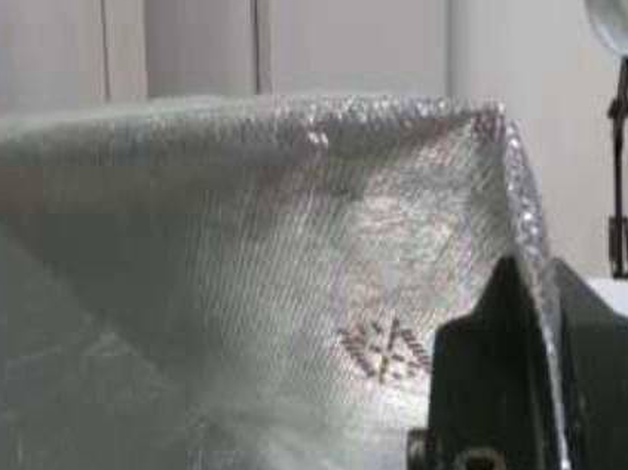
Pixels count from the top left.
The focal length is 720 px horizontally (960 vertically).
Under 200 mm from the camera, point (487,362)?
yes
Is point (213,395) nearer the camera than point (429,65), or is it the reverse?
point (213,395)
Checking: how far is point (487,362) from point (95,199) (mm)?
138 mm
How far does point (95,199) lie from the point of view of this shot (mm)?
218 mm
